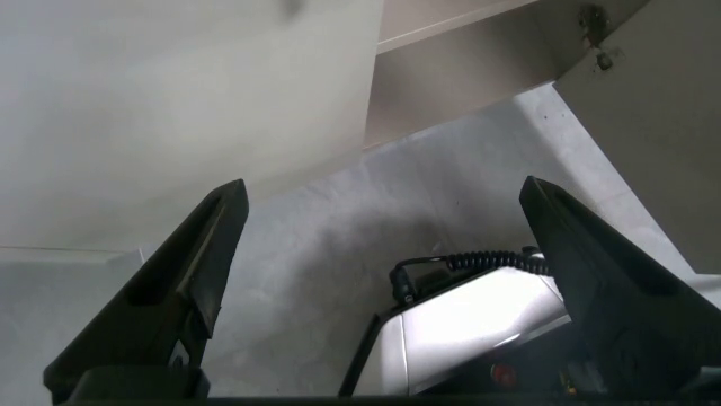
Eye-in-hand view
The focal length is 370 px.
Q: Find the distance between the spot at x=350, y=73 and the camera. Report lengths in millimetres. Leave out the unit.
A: 299
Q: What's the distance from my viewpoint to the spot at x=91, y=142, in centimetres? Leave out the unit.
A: 23.7
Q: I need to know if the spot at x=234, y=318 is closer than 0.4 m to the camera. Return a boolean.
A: False
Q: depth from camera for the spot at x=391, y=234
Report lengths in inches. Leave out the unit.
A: 28.2
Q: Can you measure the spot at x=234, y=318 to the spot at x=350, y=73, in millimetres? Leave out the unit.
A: 538
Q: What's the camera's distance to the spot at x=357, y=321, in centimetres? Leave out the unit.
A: 69.3
